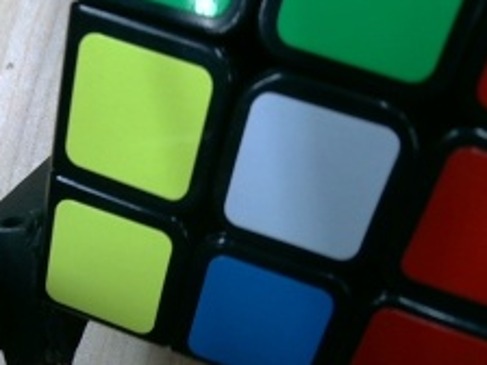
**Please work out how wide the cube near (307, 177) is. In cm, please.**
1.4 cm

**Please tell me the depth of the cube near (307, 177) as seen from the camera.
[A] 6.3 cm [B] 4.4 cm**
B

